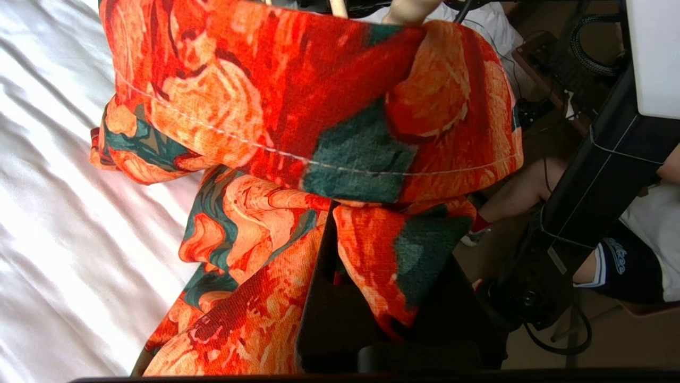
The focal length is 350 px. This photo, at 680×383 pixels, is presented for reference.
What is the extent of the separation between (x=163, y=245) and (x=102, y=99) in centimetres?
20.6

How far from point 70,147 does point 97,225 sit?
0.333 ft

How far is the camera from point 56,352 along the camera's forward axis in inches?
11.62

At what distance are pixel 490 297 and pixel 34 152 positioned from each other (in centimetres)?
58.4

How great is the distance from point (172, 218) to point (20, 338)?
164 millimetres

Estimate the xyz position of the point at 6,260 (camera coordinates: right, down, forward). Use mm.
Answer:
(-305, 58, 312)

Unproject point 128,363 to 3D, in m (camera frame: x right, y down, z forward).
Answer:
(-0.193, 0.153, 0.312)

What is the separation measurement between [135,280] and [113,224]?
68 mm

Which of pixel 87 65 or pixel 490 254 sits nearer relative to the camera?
pixel 87 65

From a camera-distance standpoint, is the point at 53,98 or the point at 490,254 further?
the point at 490,254

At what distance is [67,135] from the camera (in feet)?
1.278

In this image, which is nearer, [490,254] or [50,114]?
[50,114]

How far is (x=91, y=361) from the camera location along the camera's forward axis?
0.302 meters

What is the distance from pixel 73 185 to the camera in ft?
1.198

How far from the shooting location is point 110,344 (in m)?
0.315

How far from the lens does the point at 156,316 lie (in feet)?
1.133

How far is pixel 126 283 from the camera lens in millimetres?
348

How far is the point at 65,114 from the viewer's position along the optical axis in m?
0.400

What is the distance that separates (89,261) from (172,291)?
0.276 feet

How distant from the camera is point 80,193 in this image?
1.197 feet

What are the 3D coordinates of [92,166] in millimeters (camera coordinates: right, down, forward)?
(-279, -34, 385)
